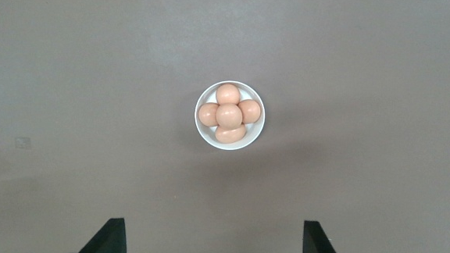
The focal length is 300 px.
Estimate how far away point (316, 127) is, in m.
0.56
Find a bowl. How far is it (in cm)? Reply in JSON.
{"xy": [253, 129], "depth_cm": 53.1}
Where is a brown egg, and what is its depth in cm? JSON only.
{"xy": [249, 107], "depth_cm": 51.2}
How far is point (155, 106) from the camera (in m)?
0.56
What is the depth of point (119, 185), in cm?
57.9
